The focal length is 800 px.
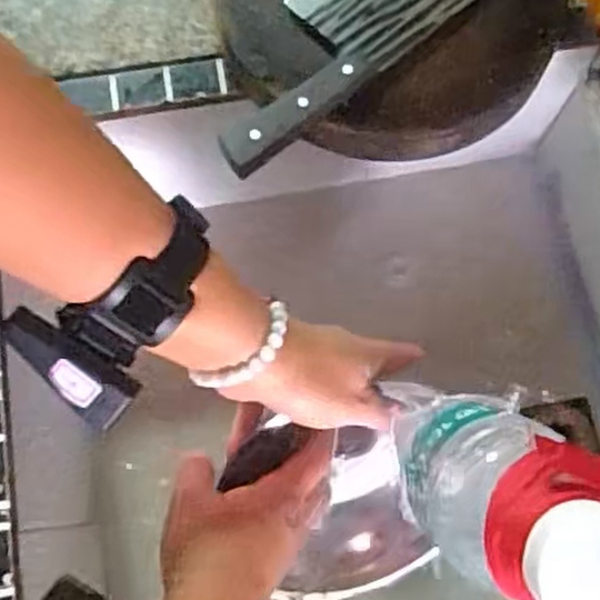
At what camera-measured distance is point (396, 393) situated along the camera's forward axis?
1.538 ft

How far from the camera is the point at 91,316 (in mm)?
380

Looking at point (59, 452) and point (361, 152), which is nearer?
point (361, 152)

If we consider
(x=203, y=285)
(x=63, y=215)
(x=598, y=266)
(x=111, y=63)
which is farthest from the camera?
(x=598, y=266)

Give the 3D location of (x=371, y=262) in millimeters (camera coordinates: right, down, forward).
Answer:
(69, -36, 764)

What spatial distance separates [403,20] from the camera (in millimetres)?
557

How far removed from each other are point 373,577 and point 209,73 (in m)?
0.39

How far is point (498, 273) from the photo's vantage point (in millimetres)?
730

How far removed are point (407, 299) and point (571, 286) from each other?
0.15 m

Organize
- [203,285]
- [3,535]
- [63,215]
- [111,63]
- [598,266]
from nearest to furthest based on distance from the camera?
[63,215]
[203,285]
[3,535]
[111,63]
[598,266]

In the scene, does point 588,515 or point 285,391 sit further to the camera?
point 285,391

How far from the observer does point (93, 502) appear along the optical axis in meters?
0.70

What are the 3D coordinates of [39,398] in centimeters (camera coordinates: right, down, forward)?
(-18.6, 7.0, 58.3)

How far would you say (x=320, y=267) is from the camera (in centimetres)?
77.0

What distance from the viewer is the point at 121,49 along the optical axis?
23.63 inches

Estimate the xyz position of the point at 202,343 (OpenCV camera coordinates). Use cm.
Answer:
(-4.7, 2.1, 39.0)

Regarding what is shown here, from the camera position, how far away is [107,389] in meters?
0.39

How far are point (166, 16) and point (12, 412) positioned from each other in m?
0.31

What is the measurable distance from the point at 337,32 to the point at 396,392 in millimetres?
256

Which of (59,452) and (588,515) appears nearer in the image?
(588,515)

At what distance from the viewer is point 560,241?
0.71 meters

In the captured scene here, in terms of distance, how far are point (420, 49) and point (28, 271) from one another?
324 mm

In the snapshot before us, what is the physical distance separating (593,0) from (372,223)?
0.907ft
